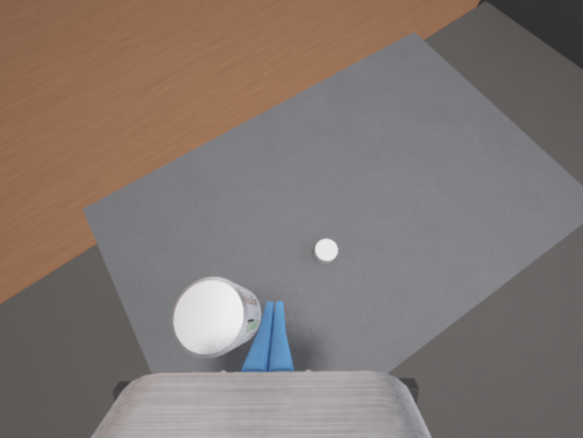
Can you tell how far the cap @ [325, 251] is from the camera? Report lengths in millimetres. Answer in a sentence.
The cap @ [325, 251] appears at a camera distance of 366 millimetres.
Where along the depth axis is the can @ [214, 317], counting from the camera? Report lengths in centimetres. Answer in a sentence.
The range from the camera to the can @ [214, 317] is 26.5 centimetres.
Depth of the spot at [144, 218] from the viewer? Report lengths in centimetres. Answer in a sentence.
Looking through the camera, the spot at [144, 218] is about 41.6 centimetres away.
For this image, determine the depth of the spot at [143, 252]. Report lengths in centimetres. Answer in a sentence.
The z-distance from the camera to the spot at [143, 252] is 39.9 centimetres.
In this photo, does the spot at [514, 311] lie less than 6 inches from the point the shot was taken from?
No.
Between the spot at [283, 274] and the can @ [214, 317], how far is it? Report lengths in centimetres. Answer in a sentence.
The can @ [214, 317] and the spot at [283, 274] sit about 13.7 centimetres from each other.
